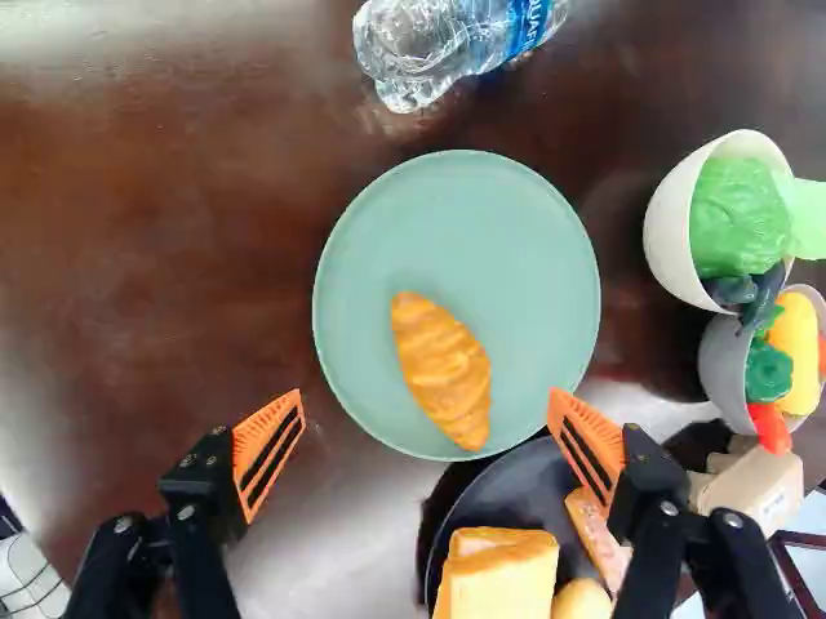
1. how far the croissant @ (445,366) from the white bowl @ (666,245)
a. 42 cm
b. 12 cm
c. 23 cm
c
2. Judging by the image, how wide do you think the croissant @ (445,366) is?
a. 6 cm
b. 1 cm
c. 3 cm
d. 2 cm
a
3. The croissant @ (445,366) length?
a. 13 cm
b. 25 cm
c. 47 cm
a
4. Need the closer of the green plate @ (466,228) and the dark plate @ (520,490) to the camera.
a. the dark plate
b. the green plate
b
5. Which is closer: the croissant @ (445,366), the white bowl @ (666,245)?
a. the croissant
b. the white bowl
a
6. What's the z-distance of the green pepper @ (767,364) from the camera?
a. 30 cm
b. 18 cm
c. 7 cm
d. 11 cm
a
